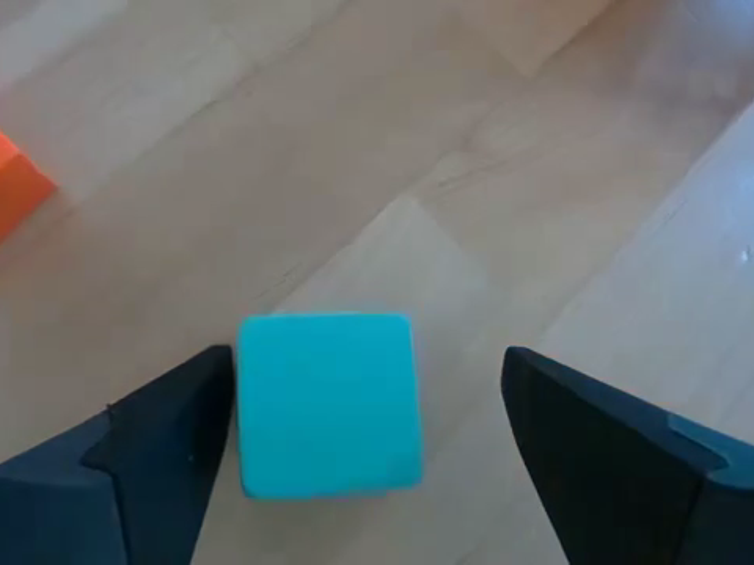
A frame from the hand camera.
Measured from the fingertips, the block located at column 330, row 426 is 0.030 m away.
